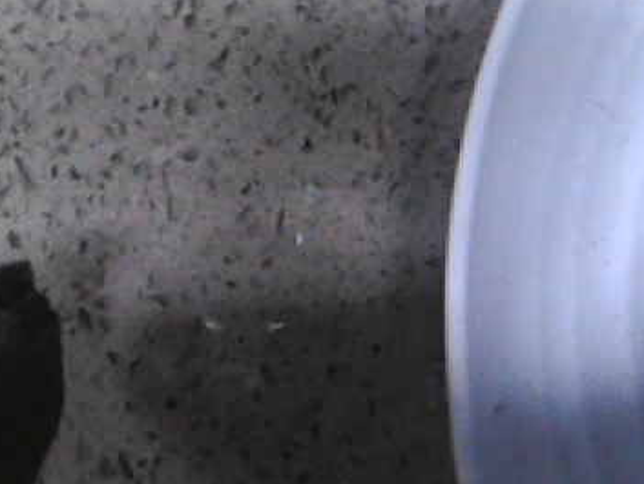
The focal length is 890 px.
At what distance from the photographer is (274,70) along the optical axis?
0.478 ft

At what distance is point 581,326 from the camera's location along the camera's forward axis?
5.26 inches

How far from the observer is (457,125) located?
0.144 meters

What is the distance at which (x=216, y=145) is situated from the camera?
0.145m

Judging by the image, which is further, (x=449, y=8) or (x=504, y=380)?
(x=449, y=8)

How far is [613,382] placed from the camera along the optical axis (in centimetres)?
13.4

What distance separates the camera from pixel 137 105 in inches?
5.76

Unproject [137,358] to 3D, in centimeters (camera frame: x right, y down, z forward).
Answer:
(-2.8, 1.8, 14.4)

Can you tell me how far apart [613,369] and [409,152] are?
0.150ft

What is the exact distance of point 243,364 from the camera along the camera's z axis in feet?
0.469

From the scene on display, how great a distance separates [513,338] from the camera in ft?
0.408

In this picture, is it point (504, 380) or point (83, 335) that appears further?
point (83, 335)

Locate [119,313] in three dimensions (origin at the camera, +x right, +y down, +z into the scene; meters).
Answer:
(-0.031, 0.011, 0.144)

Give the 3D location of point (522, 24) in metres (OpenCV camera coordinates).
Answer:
(0.026, -0.028, 0.114)

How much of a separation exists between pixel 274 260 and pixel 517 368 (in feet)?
0.138

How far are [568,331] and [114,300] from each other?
70mm

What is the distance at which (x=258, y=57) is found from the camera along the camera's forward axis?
0.146 metres

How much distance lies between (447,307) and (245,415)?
46 mm

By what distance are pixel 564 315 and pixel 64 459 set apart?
7.8 cm

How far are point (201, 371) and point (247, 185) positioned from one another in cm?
2.9
